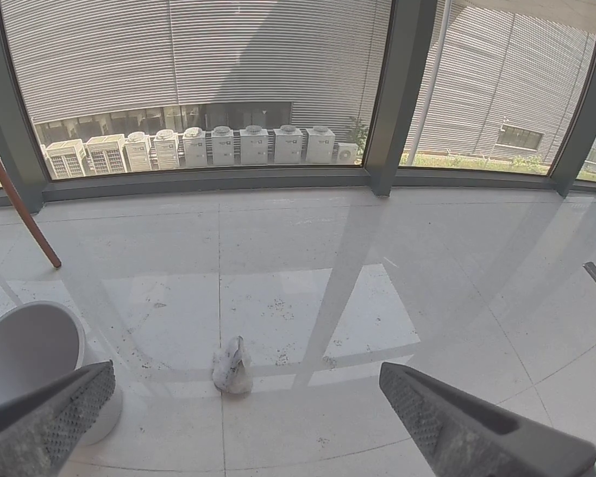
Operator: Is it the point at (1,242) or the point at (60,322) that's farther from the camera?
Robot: It's the point at (1,242).
